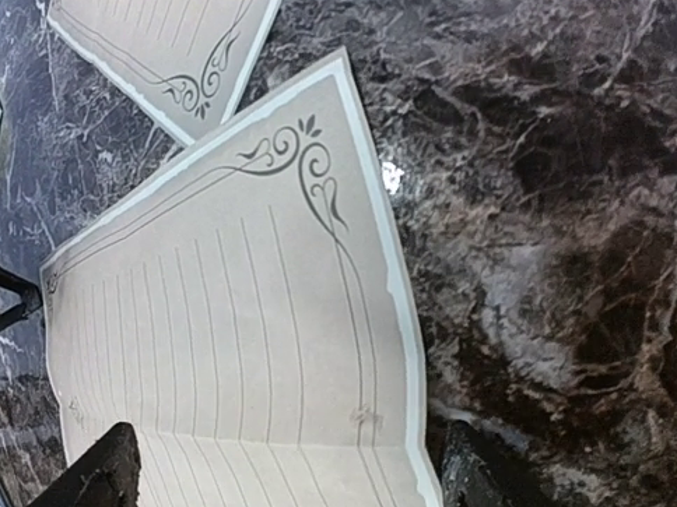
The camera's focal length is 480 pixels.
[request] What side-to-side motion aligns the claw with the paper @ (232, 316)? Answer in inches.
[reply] left: 0.7 in
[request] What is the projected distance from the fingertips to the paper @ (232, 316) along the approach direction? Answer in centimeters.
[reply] 5.6 cm
